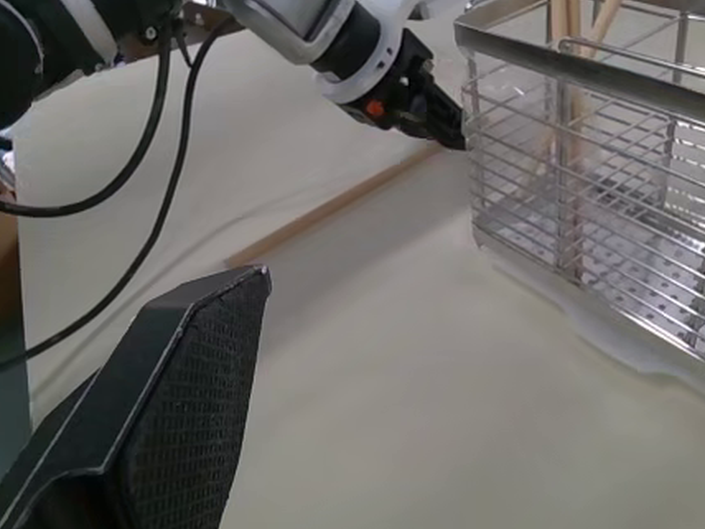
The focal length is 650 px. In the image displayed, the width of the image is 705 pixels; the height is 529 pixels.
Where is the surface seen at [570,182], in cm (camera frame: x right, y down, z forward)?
(10.0, -3.8, 29.1)

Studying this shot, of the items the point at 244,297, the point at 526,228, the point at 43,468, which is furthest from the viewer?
the point at 526,228

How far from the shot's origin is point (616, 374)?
29.1 centimetres

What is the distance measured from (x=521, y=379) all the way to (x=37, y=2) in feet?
0.883

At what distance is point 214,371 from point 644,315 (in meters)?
0.271

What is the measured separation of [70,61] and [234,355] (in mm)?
258

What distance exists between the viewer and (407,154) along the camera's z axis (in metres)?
0.471

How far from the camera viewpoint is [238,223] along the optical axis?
43.6 cm

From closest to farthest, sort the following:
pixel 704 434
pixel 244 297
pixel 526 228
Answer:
pixel 244 297 < pixel 704 434 < pixel 526 228

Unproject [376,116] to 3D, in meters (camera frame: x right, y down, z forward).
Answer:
(0.015, -0.093, 0.404)

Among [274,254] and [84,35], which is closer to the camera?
[84,35]

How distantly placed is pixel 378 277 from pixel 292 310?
0.170 ft

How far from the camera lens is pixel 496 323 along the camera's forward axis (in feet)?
1.080

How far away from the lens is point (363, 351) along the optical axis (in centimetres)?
33.1

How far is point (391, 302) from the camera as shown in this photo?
35.5cm

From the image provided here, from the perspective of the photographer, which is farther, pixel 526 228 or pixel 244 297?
pixel 526 228

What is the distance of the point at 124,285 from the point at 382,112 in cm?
18.9

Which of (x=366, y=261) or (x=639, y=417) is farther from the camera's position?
(x=366, y=261)

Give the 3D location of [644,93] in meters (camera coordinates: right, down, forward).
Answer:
(0.103, -0.060, 0.220)

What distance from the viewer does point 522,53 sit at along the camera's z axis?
0.268m

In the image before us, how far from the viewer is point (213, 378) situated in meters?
0.079

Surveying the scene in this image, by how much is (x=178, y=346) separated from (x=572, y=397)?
0.250 m

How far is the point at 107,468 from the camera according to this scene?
5.9 centimetres
